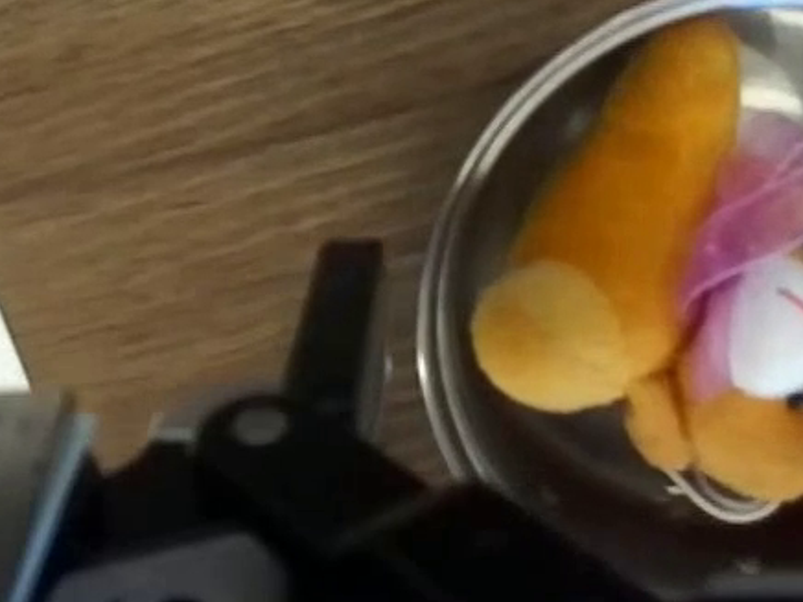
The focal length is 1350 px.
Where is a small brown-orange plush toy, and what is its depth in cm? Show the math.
Location: (575, 319)
Opposite edges: (533, 406), (738, 57)
Size in the image = sqrt((738 - 533)^2 + (406 - 57)^2) = 405 px
Real size: about 5.4 cm
Depth = focal length * real size / size in the image = 1350 * 5.4 / 405 = 18.0 cm
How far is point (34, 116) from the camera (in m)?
0.203
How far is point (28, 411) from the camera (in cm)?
11.2
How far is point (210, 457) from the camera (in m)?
0.110
